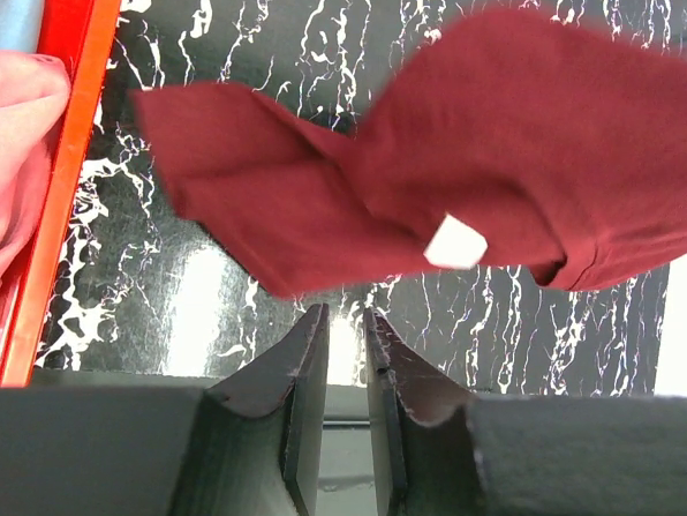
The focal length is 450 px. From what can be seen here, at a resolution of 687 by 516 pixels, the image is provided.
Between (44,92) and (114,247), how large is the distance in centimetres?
12.3

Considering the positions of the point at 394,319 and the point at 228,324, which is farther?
the point at 394,319

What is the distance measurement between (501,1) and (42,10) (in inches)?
19.09

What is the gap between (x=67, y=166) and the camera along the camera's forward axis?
0.866 ft

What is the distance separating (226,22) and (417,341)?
0.36 meters

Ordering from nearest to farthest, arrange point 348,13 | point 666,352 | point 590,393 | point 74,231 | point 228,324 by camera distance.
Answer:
point 74,231 → point 228,324 → point 348,13 → point 590,393 → point 666,352

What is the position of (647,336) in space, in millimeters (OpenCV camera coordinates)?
(506, 131, 731)

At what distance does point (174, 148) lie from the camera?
0.36 m

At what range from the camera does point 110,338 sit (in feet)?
1.14

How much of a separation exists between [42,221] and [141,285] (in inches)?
4.21

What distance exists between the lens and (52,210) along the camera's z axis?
0.859 feet

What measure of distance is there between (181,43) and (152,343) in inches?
9.58

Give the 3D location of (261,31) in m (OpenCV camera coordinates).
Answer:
(-0.073, -0.199, 0.396)

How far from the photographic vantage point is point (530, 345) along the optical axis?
1.925ft

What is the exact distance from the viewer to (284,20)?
15.98 inches

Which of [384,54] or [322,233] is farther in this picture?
[384,54]

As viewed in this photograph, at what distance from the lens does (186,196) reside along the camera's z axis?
1.185ft

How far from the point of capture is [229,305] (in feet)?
1.28

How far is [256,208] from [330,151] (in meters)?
0.08

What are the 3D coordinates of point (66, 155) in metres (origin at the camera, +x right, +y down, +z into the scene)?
(-0.162, -0.060, 0.263)

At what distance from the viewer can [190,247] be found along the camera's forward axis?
37.4 centimetres

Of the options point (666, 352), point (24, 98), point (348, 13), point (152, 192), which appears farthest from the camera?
point (666, 352)

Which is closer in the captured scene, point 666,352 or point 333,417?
point 333,417
